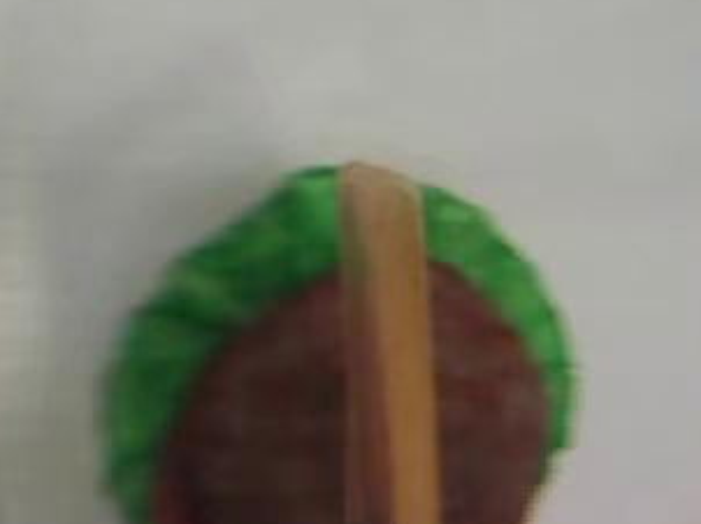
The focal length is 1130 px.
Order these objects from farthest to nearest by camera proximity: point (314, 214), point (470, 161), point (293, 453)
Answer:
point (470, 161)
point (314, 214)
point (293, 453)

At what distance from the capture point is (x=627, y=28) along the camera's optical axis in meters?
0.327

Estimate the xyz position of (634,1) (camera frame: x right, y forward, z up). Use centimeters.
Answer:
(8.1, 32.8, 7.4)

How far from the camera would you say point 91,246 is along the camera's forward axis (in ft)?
0.913

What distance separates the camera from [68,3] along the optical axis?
27.9 centimetres

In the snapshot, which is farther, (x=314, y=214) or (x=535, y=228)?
(x=535, y=228)

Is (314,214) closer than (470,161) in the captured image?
Yes

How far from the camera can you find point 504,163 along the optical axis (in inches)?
12.41

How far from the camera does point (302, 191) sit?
27.4 cm

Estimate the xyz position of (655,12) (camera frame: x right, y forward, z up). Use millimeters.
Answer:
(88, 330, 72)

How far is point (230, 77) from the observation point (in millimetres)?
291

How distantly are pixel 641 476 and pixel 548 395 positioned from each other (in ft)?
0.240

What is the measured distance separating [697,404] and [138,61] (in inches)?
7.44

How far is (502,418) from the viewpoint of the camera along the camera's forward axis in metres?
0.267

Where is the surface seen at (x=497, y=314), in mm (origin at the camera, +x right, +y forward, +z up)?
(35, 270, -12)

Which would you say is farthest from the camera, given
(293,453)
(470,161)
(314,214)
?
(470,161)

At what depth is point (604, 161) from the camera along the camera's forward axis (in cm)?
32.5

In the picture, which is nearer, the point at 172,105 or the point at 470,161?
the point at 172,105

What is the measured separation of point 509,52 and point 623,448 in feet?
0.391

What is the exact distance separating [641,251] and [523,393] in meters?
0.082

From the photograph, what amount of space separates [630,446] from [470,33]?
12.8 cm

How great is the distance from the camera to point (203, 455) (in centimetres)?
24.9

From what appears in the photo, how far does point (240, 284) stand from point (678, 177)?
14.2 centimetres
